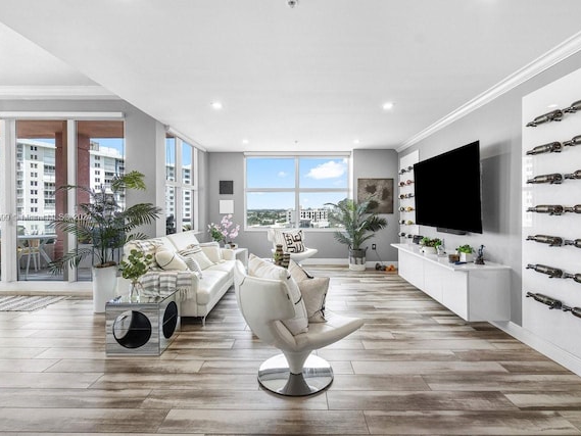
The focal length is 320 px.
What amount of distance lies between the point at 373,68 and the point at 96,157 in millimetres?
4021

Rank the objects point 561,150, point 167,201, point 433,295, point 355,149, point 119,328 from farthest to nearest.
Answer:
point 355,149 → point 167,201 → point 433,295 → point 119,328 → point 561,150

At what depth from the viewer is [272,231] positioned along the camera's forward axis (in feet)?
20.5

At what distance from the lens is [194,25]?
224cm

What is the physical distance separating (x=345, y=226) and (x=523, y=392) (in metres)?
4.60

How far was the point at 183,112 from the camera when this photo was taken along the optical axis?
4269mm

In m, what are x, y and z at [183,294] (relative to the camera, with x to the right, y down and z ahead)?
(-1.11, 0.79, 3.35)

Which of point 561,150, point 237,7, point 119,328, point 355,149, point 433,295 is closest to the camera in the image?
point 237,7

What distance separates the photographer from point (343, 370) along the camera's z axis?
2.47 m

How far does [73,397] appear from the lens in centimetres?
212

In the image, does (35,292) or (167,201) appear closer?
(35,292)

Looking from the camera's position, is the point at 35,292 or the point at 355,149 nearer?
the point at 35,292

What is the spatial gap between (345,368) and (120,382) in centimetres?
165

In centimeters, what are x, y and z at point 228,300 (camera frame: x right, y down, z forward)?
(-84, 112, 439)

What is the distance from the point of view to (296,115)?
4.39m

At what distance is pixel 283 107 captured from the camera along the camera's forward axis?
13.2 feet

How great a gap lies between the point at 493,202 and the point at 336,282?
2.72 metres

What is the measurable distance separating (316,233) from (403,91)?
4167 millimetres

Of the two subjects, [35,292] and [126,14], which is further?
[35,292]

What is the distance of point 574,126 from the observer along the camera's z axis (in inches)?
95.3

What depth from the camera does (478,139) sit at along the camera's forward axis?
3.81 m

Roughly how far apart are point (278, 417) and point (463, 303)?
228 centimetres

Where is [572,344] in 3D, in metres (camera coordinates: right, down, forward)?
(2.14, 0.96, 2.44)
